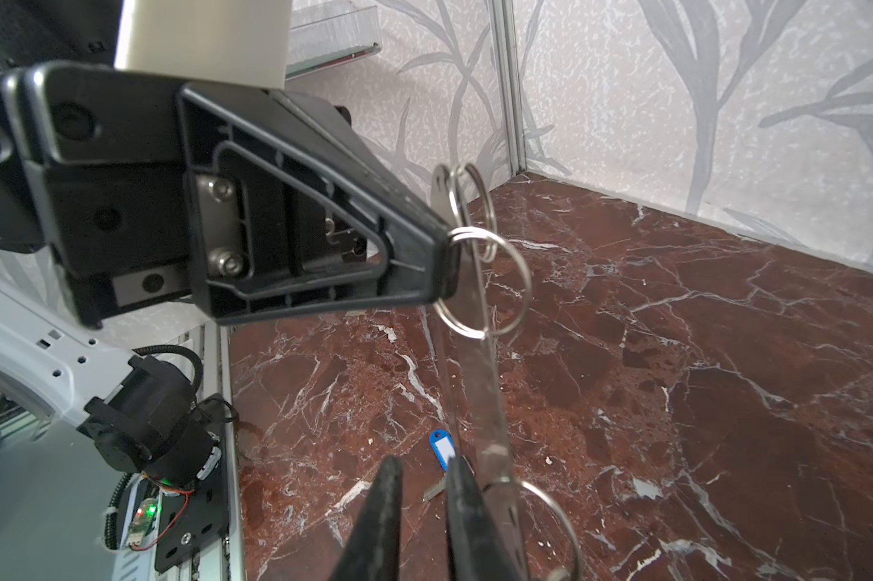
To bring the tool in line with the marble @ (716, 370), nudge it right.
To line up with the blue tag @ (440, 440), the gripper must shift right.
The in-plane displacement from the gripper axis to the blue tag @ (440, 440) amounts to 3 centimetres to the right and 23 centimetres down.
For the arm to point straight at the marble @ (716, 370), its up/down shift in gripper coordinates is 16 centimetres down.
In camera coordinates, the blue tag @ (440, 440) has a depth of 38 centimetres.
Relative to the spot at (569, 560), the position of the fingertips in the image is higher.
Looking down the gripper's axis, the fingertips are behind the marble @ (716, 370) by 21 centimetres.
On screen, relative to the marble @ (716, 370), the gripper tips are lower.
